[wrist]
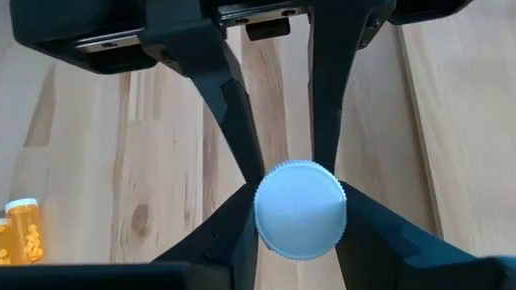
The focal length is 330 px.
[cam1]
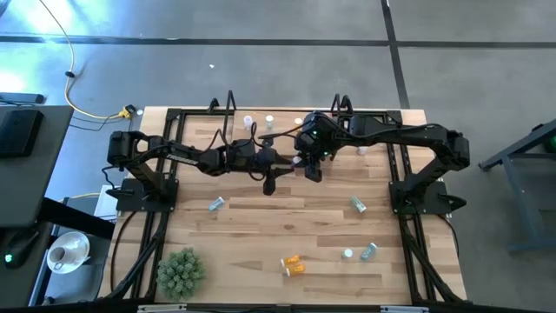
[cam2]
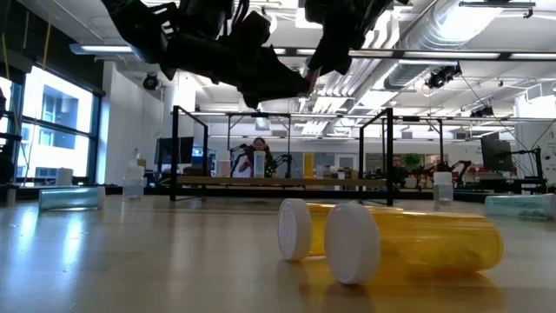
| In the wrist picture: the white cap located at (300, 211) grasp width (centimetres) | 2.4 |
